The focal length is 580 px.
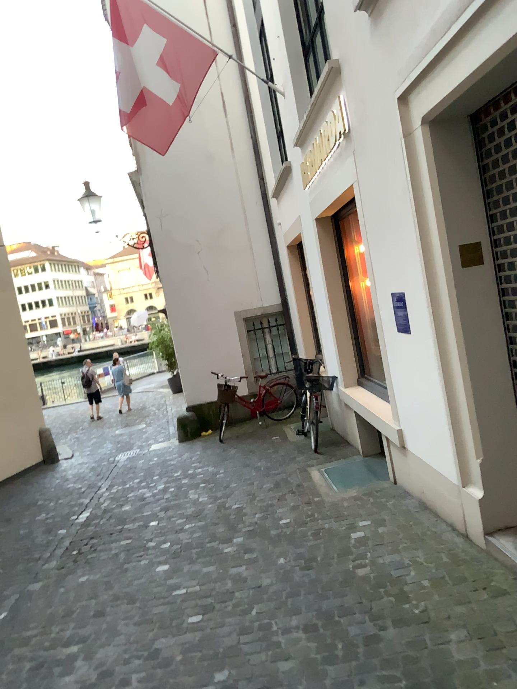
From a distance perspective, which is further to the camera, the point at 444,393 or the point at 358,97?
the point at 358,97

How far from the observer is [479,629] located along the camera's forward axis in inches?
97.4

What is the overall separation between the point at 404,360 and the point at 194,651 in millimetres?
2275

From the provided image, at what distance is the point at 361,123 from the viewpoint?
3.91 m

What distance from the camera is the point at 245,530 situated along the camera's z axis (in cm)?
455

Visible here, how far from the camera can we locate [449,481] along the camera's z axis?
3541mm

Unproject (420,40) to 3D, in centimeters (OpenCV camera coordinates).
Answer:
(75, -137, 267)

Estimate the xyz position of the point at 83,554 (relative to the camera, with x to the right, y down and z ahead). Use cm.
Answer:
(-146, 182, 483)

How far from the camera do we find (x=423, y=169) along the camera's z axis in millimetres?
3098

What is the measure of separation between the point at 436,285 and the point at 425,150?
730 millimetres

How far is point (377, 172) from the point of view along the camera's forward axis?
12.2 ft

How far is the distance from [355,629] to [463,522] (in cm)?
105

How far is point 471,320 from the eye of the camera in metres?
3.11

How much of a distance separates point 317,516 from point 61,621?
194 centimetres

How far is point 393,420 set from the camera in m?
4.56

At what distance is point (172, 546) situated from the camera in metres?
4.55

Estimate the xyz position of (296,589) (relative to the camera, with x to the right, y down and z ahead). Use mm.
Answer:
(221, 1430, 3260)

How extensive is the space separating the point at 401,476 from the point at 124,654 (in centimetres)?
251

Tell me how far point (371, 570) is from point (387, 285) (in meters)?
1.90
